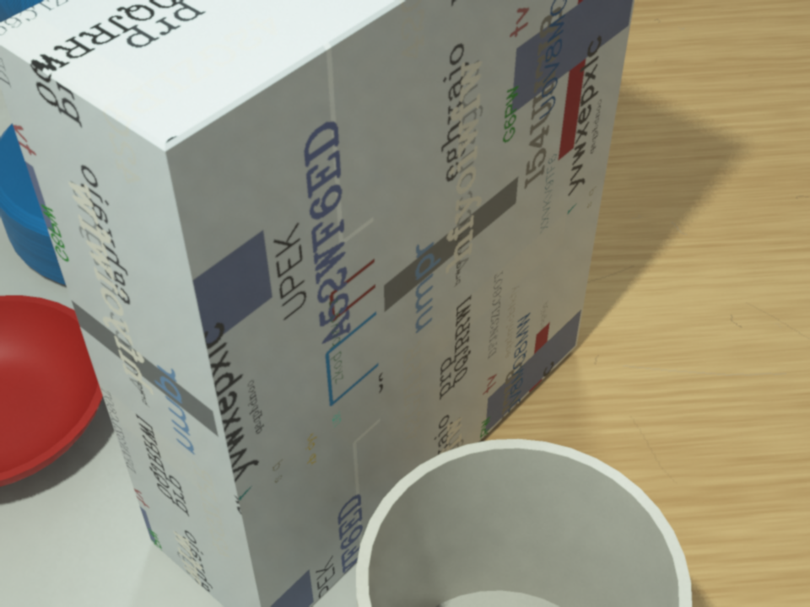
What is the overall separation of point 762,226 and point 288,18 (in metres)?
0.310

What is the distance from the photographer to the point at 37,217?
1.416ft

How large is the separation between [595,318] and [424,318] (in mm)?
147

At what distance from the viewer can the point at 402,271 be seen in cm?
29.2

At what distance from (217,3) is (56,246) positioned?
77 mm

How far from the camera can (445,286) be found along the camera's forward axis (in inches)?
12.46

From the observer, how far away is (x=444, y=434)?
0.371m

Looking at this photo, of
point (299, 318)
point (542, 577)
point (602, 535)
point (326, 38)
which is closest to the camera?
point (326, 38)

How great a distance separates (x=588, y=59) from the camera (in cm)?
31.5

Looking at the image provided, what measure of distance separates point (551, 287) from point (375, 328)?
0.336ft

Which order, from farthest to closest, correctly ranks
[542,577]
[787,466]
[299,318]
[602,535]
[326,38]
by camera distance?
[787,466], [542,577], [602,535], [299,318], [326,38]

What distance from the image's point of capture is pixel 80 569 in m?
0.367

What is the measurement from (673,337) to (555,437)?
7.0cm

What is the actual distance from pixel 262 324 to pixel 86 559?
159 millimetres

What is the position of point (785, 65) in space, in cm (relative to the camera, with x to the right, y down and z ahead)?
(19.2, -12.0, 56.0)

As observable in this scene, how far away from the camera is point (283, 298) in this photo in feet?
0.836

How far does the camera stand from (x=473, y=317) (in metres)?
0.342

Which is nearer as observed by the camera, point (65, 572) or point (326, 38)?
point (326, 38)

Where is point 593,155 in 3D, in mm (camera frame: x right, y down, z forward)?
(59, -47, 351)

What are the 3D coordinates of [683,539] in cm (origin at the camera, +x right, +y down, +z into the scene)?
(9.4, 8.0, 37.7)

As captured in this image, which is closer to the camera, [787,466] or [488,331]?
[488,331]

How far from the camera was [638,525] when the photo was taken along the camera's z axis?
0.293 meters

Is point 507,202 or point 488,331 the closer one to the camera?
point 507,202
